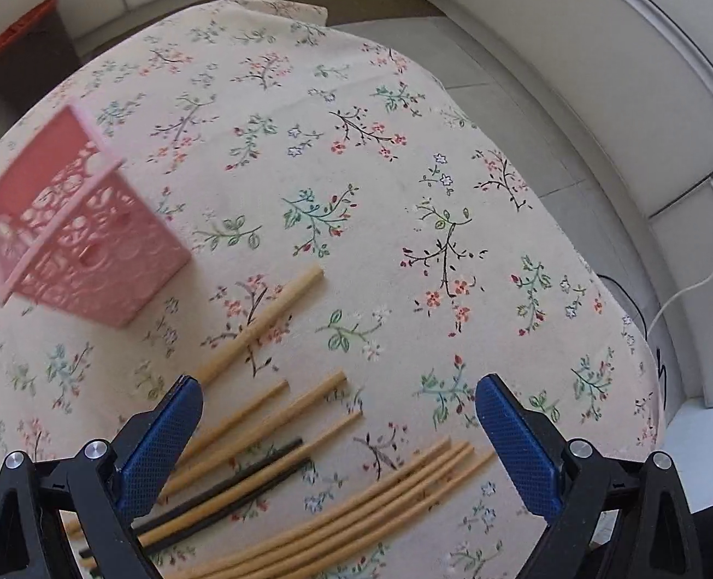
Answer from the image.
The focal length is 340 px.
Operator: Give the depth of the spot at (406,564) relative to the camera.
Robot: 14.7 cm
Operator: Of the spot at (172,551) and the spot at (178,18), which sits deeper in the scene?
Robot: the spot at (178,18)
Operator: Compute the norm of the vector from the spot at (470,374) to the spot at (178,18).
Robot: 44.0 cm
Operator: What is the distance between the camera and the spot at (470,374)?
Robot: 18.3 cm
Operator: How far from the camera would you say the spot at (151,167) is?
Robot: 20.2 cm
